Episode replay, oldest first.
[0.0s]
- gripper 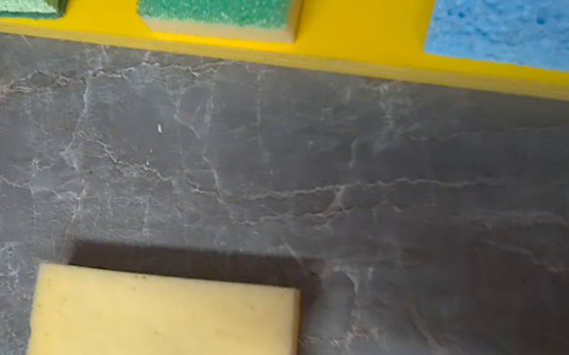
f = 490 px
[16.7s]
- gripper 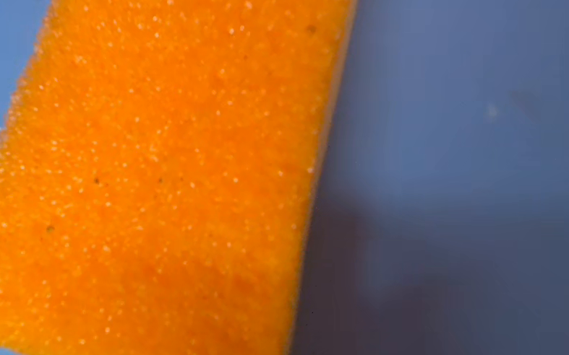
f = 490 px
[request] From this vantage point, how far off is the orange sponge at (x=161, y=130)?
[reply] 93 millimetres.
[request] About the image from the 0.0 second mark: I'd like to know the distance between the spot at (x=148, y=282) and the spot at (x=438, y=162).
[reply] 124 millimetres.
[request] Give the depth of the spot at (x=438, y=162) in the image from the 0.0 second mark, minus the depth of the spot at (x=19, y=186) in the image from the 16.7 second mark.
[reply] 118 millimetres.
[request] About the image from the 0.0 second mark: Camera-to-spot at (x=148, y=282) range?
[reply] 193 millimetres.
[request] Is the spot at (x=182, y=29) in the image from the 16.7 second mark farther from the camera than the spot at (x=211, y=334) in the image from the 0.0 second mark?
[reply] Nope.
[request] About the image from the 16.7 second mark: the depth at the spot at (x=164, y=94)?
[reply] 96 millimetres.
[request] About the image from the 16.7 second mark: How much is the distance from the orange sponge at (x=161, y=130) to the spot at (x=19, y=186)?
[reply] 31 millimetres.
